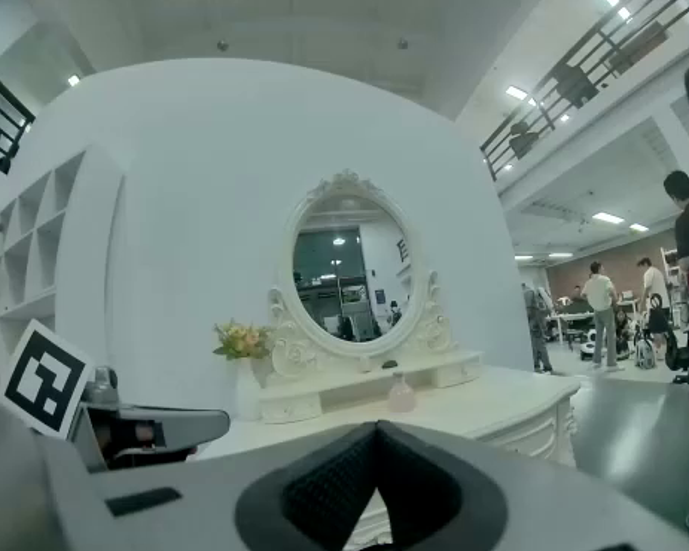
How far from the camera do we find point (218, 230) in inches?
30.33

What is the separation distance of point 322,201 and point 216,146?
52.7cm

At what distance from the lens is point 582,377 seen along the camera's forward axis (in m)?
1.703

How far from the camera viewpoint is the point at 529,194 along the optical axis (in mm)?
2373

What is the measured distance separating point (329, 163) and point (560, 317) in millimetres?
4980

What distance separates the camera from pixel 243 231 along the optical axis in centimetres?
78.2

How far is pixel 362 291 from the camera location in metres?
0.814

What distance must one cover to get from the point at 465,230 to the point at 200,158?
1.162 metres

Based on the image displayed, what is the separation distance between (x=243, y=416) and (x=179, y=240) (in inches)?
25.01

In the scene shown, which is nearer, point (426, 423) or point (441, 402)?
point (426, 423)

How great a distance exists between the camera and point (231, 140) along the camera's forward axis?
2.887 ft

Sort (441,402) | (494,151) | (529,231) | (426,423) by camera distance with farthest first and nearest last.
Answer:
1. (529,231)
2. (494,151)
3. (441,402)
4. (426,423)

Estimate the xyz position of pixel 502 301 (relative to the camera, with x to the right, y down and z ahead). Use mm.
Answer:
(705, 98, 857)

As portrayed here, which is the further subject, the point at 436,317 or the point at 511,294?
the point at 511,294

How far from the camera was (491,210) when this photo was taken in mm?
992

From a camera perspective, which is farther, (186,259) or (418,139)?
(418,139)

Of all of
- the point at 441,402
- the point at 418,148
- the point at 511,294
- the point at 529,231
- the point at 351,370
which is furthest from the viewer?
the point at 529,231

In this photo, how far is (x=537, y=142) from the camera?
7.482ft

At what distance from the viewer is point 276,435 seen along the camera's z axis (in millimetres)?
465

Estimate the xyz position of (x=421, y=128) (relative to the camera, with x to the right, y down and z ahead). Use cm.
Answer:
(37.9, -78.9, 106.7)

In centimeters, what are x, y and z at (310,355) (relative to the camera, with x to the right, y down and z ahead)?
(-11.8, 25.9, 71.1)

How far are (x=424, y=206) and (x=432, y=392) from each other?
739 mm

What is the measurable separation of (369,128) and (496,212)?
74.5 centimetres
